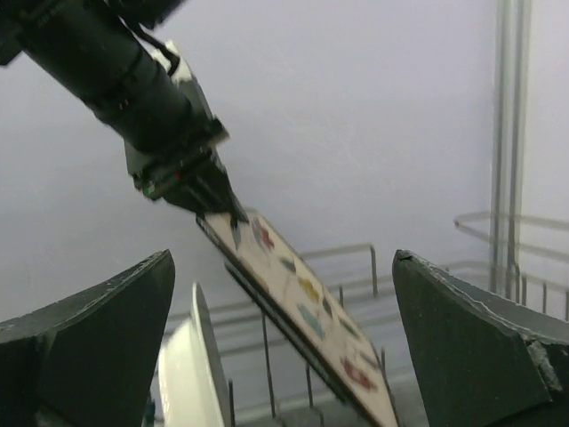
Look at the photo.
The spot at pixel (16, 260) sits 0.49 m from the camera.
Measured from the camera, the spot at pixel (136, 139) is 0.27 m away.
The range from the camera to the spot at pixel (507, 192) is 0.57 m.
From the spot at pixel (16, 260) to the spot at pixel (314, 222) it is 0.40 m.
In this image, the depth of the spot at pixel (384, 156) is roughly 0.55 m.
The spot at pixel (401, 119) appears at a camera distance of 0.55 m.
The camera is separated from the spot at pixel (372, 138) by 0.54 m.
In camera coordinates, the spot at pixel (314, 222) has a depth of 0.55 m.
